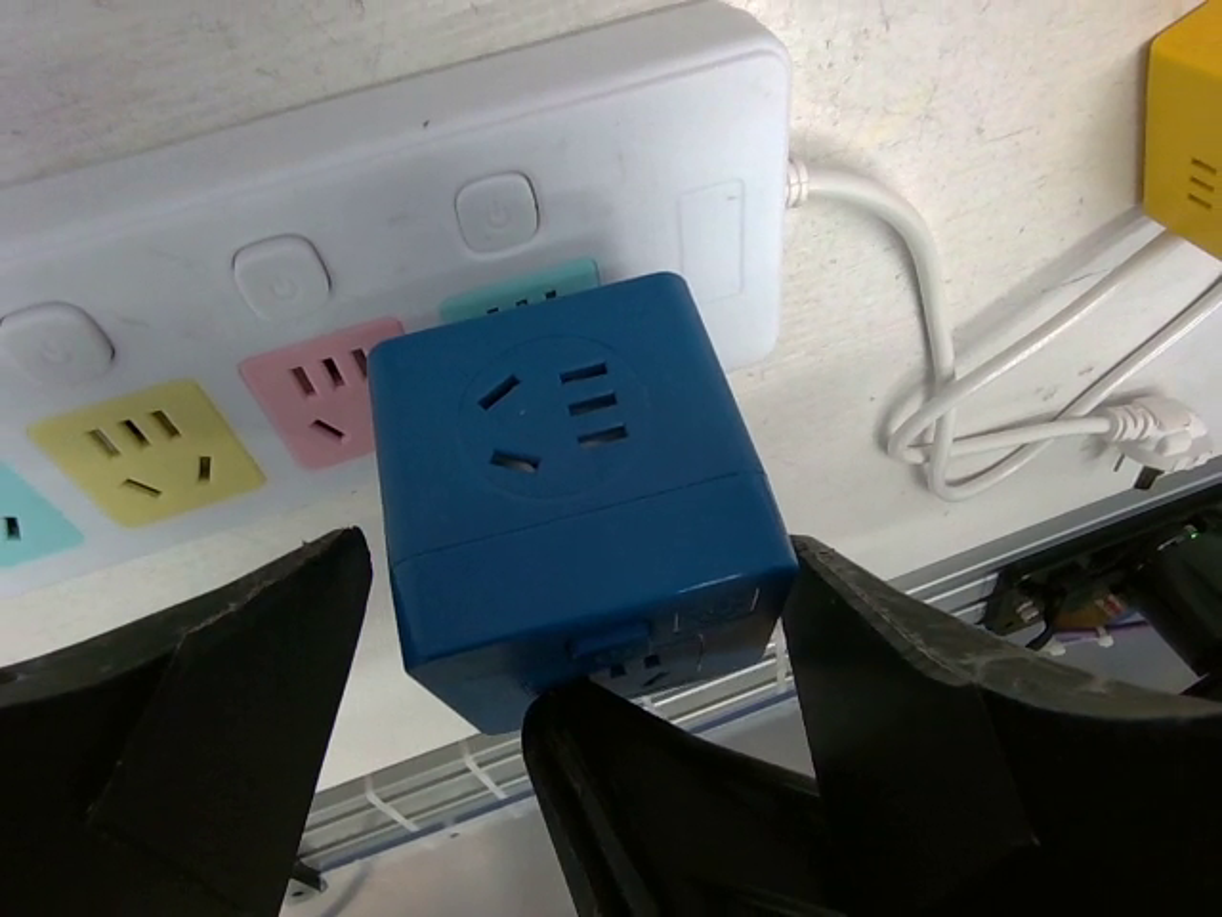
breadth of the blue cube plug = 5.9 cm
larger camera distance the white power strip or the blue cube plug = The white power strip
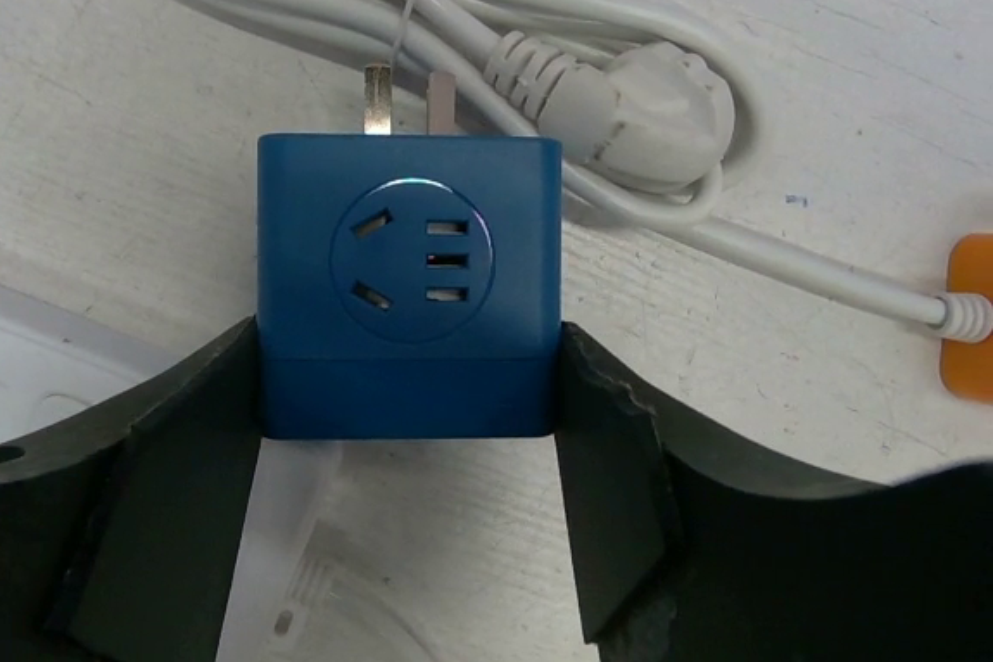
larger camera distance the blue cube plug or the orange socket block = The orange socket block
